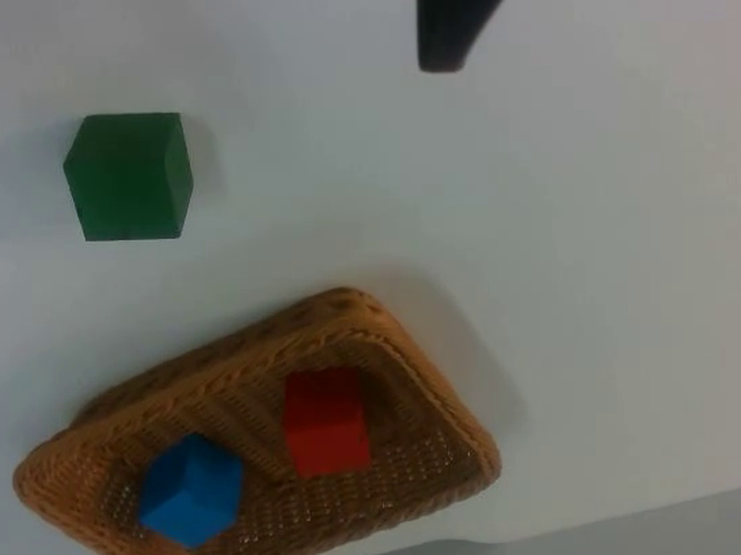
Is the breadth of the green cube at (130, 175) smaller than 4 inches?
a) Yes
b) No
a
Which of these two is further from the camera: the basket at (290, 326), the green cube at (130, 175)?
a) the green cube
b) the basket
b
